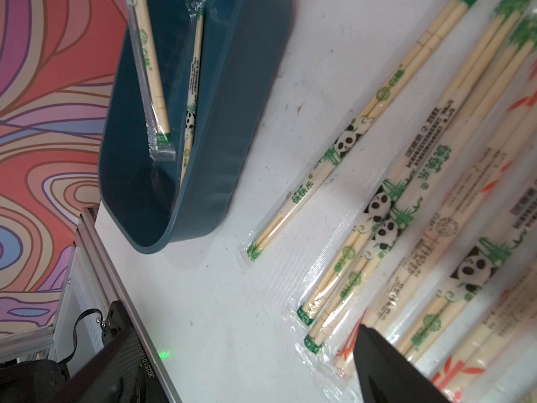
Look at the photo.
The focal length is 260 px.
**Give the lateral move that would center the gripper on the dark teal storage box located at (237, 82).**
Left: 1.1cm

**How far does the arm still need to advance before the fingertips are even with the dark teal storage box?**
13.5cm

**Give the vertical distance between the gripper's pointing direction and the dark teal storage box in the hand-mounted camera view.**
Up: 7.2cm

